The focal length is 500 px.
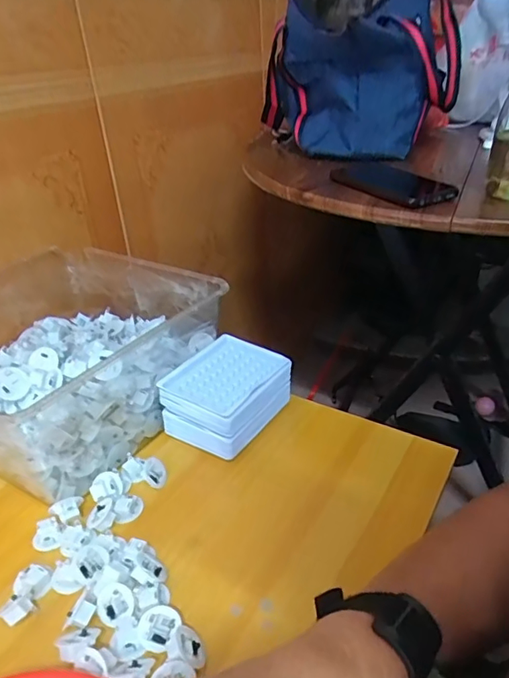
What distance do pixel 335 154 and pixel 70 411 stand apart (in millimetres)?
519

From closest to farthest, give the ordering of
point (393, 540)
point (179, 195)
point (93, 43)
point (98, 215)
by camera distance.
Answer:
point (393, 540), point (93, 43), point (98, 215), point (179, 195)

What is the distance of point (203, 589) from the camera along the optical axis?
1.362 ft

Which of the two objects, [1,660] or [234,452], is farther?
[234,452]

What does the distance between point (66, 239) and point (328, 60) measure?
0.427 metres

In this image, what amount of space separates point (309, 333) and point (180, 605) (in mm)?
1128

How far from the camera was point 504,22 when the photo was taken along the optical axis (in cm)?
71.4

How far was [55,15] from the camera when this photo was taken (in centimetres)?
64.8

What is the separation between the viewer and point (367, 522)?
1.617ft

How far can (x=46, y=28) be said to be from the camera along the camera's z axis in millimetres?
643

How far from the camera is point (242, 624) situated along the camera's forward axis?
392 mm

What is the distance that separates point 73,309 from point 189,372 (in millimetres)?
285

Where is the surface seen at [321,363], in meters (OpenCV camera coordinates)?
(0.217, 0.081, 1.583)

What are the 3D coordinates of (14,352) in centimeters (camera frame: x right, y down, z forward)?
(-27.4, 1.8, 58.9)

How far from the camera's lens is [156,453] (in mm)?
581

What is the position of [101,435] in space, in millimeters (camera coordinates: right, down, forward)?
(-158, 101, 520)

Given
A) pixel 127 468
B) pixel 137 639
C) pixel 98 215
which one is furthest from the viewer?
pixel 98 215

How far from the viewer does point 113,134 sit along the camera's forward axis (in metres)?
0.765

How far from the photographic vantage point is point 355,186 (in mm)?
633

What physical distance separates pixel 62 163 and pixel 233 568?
572mm

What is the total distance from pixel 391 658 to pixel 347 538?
24.6cm

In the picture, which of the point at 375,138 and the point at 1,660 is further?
the point at 375,138

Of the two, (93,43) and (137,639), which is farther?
(93,43)
